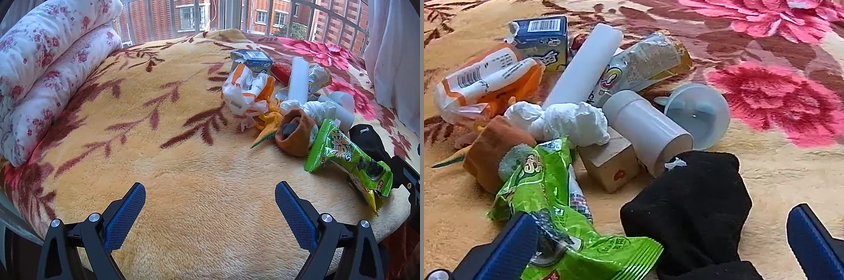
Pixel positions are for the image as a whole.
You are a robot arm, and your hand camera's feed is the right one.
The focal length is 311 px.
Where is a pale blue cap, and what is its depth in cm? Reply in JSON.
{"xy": [699, 112], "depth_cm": 28.7}
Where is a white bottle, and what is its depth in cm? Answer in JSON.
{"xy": [647, 127], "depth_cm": 25.0}
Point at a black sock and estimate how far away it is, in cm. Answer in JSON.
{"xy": [699, 240], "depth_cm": 16.3}
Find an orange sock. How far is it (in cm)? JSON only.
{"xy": [493, 155], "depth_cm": 19.7}
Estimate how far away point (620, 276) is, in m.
0.125
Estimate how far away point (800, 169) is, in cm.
28.8
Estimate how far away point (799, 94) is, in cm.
38.9
